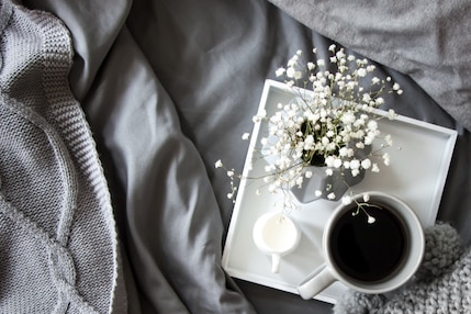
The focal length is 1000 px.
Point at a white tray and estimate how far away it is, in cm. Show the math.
Pixel: (312, 216)
Endpoints: (224, 249), (457, 135)
Size in pixels = sqrt((457 - 224)**2 + (249 - 135)**2) = 259 px
True size ~ 26.1 cm
Depth = focal length * true size / size in pixels = 1000 * 26.1 / 259 = 100.8 cm
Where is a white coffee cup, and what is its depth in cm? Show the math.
Pixel: (368, 246)
Endpoints: (299, 292), (416, 215)
Size in pixels = sqrt((416 - 299)**2 + (292 - 215)**2) = 140 px
True size ~ 13.0 cm
Depth = focal length * true size / size in pixels = 1000 * 13.0 / 140 = 92.9 cm
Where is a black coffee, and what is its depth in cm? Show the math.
Pixel: (369, 243)
Endpoints: (347, 276), (390, 210)
Size in pixels = sqrt((390 - 347)**2 + (276 - 210)**2) = 79 px
True size ~ 7.3 cm
Depth = focal length * true size / size in pixels = 1000 * 7.3 / 79 = 92.4 cm
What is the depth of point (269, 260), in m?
1.01
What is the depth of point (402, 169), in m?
1.01
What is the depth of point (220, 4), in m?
1.02
